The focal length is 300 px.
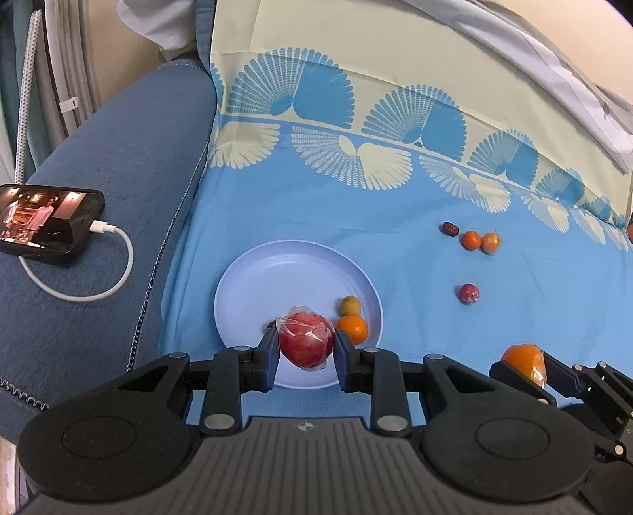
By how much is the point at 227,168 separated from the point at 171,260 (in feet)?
0.759

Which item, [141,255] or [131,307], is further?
[141,255]

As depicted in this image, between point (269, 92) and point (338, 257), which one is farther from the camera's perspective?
point (269, 92)

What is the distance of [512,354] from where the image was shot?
154 mm

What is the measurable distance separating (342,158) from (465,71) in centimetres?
38.2

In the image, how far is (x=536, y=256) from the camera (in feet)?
1.684

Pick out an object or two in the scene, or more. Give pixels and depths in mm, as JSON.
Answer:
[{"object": "wrapped orange-yellow fruit", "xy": [491, 243], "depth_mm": 472}, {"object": "plate", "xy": [253, 285], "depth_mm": 363}, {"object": "small wrapped red fruit", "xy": [469, 293], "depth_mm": 398}, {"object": "blue fan-print cloth", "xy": [356, 238], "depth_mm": 457}, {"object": "small tangerine", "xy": [471, 241], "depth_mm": 475}, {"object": "smaller yellow-green fruit", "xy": [350, 306], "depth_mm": 351}]

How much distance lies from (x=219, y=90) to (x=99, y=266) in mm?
454

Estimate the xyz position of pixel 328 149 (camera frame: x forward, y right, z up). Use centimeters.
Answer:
(58.3, 4.2, 23.8)

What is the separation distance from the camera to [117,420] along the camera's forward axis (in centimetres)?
5.2

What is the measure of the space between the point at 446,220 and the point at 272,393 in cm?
44.6

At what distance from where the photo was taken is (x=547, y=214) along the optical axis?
0.635m

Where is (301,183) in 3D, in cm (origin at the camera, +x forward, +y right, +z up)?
(51.8, -1.2, 14.5)

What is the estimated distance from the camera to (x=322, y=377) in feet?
0.998

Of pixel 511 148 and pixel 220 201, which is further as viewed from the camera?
pixel 511 148

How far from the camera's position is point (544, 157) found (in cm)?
62.3

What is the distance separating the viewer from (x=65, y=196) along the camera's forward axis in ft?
0.633

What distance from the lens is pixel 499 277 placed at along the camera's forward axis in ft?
1.498
